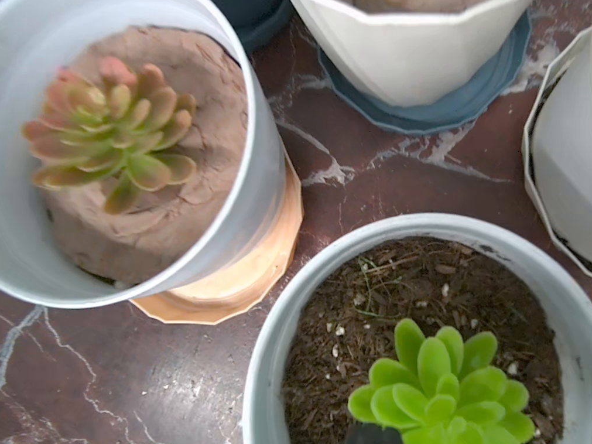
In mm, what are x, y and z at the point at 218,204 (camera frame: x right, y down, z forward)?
(-33, -7, 187)

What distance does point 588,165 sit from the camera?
5.60 inches

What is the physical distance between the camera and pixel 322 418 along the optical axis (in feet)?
0.542

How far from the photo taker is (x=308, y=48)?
0.909 feet

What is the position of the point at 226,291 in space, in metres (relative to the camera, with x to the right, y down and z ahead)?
(-0.043, 0.043, 0.278)

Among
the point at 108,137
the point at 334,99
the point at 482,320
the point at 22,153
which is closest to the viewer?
the point at 482,320

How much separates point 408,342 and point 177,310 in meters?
0.178

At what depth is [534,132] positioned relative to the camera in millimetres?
220

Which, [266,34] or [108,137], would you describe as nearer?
[108,137]

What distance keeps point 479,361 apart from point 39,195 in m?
0.214

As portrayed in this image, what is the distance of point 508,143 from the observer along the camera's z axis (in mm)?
235

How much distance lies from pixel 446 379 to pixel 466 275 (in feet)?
0.160

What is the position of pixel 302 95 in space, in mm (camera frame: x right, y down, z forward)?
(7, -81, 276)

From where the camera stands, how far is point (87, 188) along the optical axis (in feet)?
0.662

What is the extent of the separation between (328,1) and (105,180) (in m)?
0.123

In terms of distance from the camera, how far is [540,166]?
20.4 cm

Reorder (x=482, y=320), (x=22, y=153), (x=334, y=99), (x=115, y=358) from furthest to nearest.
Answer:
(x=115, y=358) > (x=334, y=99) > (x=22, y=153) > (x=482, y=320)

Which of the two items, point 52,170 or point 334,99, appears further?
point 334,99

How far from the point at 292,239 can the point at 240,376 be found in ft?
0.299

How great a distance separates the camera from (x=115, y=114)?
0.174 m

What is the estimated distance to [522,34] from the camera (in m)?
0.221

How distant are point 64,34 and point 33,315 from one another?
0.639 feet
